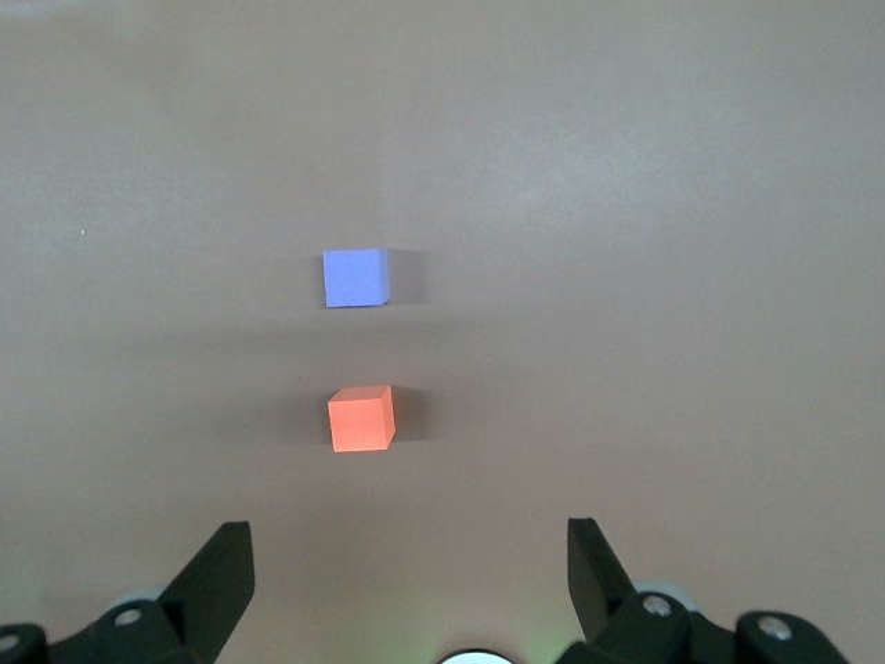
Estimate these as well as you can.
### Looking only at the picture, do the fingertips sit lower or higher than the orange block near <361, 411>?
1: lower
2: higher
1: lower

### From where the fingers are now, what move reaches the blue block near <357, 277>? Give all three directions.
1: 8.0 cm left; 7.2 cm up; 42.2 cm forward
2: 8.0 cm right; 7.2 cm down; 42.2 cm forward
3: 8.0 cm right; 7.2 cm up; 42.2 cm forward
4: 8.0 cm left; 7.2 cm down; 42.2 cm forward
1: 8.0 cm left; 7.2 cm up; 42.2 cm forward

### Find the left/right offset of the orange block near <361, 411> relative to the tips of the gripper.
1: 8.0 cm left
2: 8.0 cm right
1: 8.0 cm left

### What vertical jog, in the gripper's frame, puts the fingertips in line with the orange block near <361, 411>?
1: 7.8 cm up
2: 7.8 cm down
2: 7.8 cm down

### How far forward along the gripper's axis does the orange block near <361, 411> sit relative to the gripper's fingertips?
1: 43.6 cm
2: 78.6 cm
1: 43.6 cm

